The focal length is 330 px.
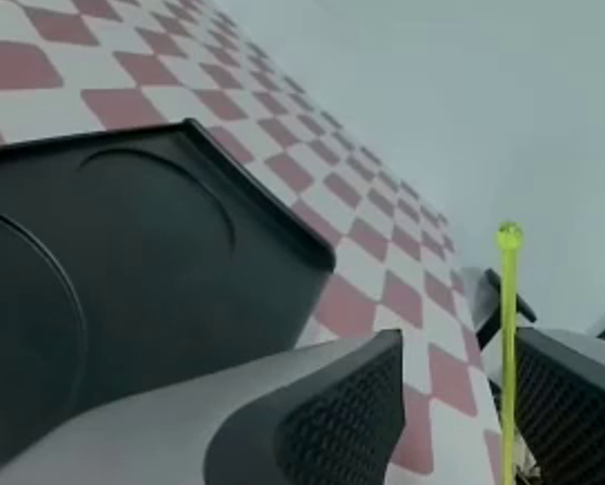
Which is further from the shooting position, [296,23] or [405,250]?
[296,23]

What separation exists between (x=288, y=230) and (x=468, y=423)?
0.251 m

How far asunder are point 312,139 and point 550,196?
2.268ft

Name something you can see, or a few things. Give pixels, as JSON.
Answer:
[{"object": "thin yellow-green star stick", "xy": [508, 348]}]

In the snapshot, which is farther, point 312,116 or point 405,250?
point 312,116

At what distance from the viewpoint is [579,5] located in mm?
531

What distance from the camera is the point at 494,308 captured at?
0.956 metres

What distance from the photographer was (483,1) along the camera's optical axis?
633mm

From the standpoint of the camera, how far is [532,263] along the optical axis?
0.863 m

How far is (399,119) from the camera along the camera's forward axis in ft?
2.733

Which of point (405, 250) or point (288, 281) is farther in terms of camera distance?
point (405, 250)

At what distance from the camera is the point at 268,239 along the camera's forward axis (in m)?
0.227

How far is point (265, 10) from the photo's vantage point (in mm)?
840

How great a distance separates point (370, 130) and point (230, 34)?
1.414 feet

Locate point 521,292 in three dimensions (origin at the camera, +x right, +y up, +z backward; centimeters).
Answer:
(65.4, -19.0, -90.9)

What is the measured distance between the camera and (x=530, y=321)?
0.888m

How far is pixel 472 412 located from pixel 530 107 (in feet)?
2.589

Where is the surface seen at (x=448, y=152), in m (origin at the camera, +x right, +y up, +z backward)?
(0.378, 0.238, -0.822)
